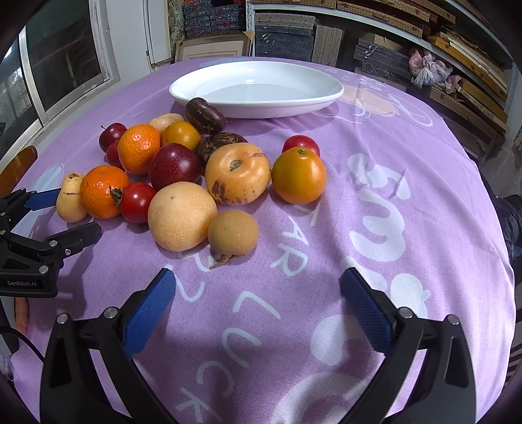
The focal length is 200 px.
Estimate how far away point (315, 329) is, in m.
0.090
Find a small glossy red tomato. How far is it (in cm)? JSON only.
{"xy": [296, 140], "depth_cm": 15.1}
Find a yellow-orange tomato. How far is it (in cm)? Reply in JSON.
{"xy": [298, 171], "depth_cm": 12.0}
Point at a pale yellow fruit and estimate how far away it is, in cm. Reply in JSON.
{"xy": [182, 211], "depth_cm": 10.5}
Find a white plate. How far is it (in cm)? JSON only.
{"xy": [251, 89], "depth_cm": 27.1}
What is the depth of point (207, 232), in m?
0.114
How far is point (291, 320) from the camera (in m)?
0.095
